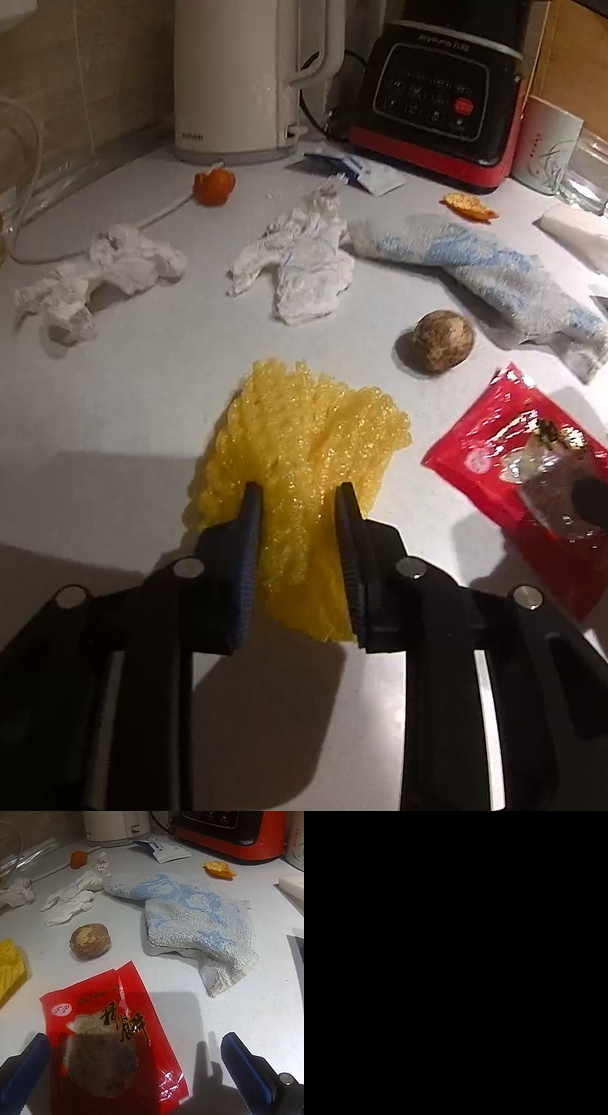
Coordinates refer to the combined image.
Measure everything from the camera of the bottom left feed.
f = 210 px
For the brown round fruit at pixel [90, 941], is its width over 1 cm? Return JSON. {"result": true}
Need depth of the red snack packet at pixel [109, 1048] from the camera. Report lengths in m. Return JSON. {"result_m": 0.131}
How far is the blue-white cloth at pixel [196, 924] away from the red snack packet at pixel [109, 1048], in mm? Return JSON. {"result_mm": 115}
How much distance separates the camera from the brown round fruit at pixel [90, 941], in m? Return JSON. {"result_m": 0.168}
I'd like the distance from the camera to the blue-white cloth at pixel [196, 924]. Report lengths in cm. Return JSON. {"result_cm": 15.8}
